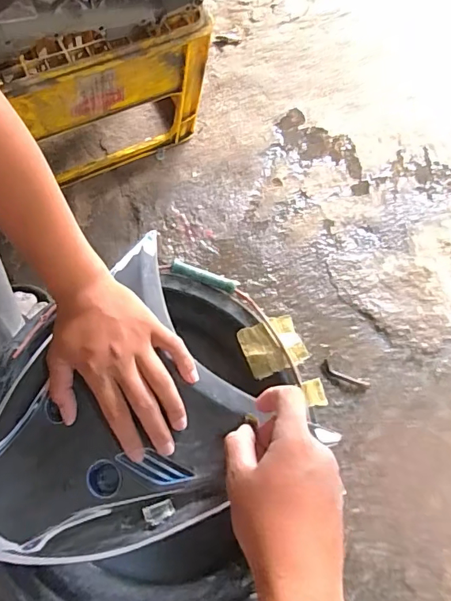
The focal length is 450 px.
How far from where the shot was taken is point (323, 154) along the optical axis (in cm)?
92.8

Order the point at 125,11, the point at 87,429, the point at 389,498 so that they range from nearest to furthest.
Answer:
1. the point at 87,429
2. the point at 125,11
3. the point at 389,498

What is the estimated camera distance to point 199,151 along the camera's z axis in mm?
882

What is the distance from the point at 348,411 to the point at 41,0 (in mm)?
750

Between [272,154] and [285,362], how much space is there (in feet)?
1.787

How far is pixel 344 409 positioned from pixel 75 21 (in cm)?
69.4

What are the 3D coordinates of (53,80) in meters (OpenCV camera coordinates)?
(-0.245, -0.320, 0.562)

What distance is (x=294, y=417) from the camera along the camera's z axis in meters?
0.385

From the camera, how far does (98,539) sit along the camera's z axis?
1.370 feet

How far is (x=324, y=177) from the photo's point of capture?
91.0 cm

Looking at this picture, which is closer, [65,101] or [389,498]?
[65,101]

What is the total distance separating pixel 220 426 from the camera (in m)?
0.439

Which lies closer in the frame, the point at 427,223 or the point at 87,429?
the point at 87,429

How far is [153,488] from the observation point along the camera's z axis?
0.427 metres

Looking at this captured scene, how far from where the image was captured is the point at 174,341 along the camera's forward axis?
0.415 m

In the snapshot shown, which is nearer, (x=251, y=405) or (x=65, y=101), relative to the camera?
(x=251, y=405)

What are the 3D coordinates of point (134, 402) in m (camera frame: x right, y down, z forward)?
(-0.081, 0.079, 0.393)

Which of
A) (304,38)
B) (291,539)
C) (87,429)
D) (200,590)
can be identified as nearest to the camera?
(291,539)

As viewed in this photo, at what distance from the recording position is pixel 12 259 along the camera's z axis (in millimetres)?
754

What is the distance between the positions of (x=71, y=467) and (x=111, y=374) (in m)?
0.093

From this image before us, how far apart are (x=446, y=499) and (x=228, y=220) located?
50.0 cm

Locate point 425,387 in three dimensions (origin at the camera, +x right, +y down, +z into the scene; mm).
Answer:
(285, 112, 811)

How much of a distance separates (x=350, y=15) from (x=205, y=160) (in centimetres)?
56.0
